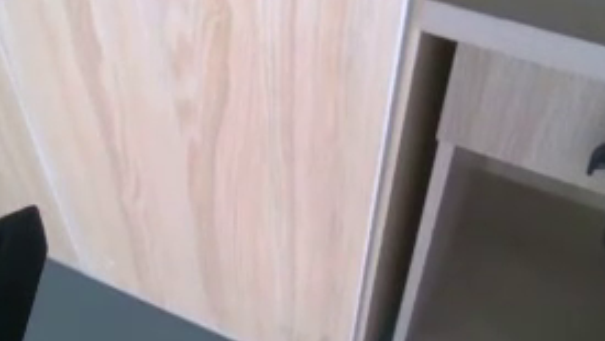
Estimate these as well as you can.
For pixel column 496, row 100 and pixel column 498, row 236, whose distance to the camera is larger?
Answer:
It would be pixel column 498, row 236.
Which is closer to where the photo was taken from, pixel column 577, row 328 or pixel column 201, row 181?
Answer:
Going with pixel column 201, row 181.
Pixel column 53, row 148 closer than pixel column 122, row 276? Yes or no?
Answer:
Yes.
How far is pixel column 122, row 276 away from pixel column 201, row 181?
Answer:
About 36.1 centimetres, straight-line.
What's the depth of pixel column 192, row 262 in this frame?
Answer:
Its depth is about 99.3 centimetres.
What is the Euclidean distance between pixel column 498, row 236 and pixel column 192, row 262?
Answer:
roughly 49.7 centimetres
